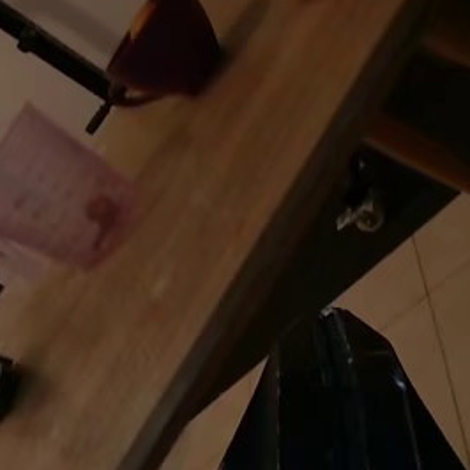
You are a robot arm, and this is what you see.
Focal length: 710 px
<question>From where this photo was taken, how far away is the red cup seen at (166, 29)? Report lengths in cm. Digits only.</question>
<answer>47.1</answer>
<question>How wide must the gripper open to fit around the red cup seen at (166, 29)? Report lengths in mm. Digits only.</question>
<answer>65</answer>
